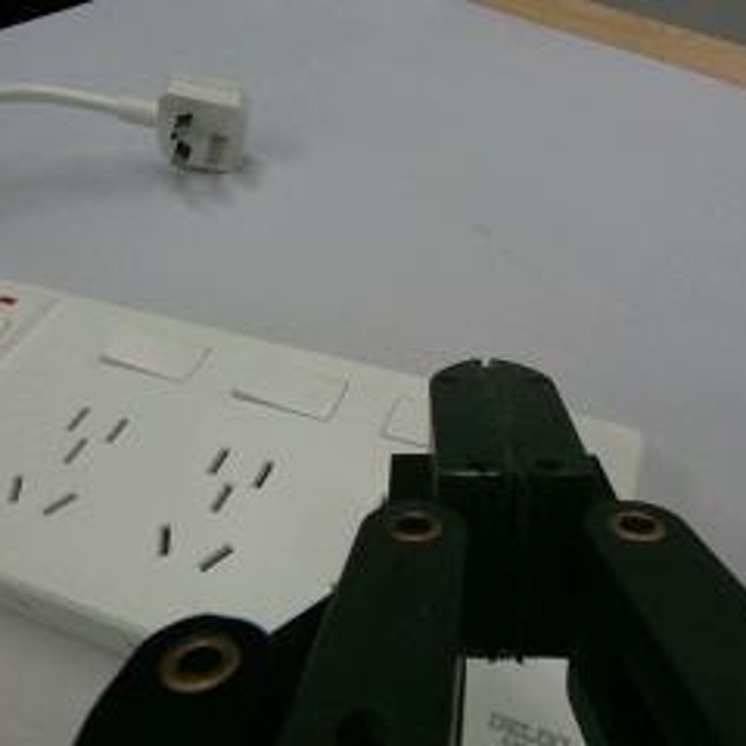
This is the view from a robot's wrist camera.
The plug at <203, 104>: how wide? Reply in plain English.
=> To fit around the plug at <203, 104>, the fingers should spread 36 millimetres.
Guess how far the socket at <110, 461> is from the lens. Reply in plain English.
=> The socket at <110, 461> sits 169 millimetres from the camera.
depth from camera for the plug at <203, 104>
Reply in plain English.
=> The plug at <203, 104> lies at roughly 278 millimetres from the camera.
